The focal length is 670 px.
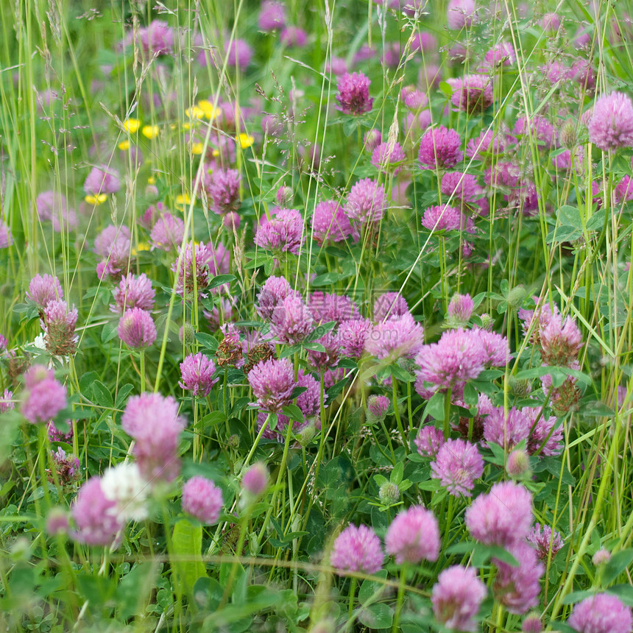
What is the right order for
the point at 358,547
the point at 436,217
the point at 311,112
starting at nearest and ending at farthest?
the point at 358,547, the point at 436,217, the point at 311,112

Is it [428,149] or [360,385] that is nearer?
[360,385]

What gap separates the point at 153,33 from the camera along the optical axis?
7.95ft

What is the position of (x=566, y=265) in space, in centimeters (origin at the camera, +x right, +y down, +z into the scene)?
(76, -15, 204)

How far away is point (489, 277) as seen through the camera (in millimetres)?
1671

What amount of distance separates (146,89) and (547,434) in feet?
7.94

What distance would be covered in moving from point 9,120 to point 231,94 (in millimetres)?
1084

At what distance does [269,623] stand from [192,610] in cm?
16

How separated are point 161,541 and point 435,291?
86 centimetres

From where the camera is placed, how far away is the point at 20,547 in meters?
0.80

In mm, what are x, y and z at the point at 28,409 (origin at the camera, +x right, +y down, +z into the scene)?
(-359, 116, 837)

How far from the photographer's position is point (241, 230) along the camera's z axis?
6.42ft

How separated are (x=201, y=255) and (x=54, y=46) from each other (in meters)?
1.88

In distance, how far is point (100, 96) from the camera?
286 cm

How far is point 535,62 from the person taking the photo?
1882mm

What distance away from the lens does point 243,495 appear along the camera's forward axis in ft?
2.88

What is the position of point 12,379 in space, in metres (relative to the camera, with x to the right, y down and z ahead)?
(-0.67, 0.14, 1.49)

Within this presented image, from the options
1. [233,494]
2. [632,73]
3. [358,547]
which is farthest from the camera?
[632,73]

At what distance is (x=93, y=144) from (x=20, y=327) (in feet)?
3.55

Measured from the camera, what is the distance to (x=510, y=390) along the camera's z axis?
1.24m

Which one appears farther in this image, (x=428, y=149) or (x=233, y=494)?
(x=428, y=149)

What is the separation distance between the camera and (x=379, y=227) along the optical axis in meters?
1.65

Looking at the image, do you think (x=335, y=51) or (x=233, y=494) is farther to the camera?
(x=335, y=51)
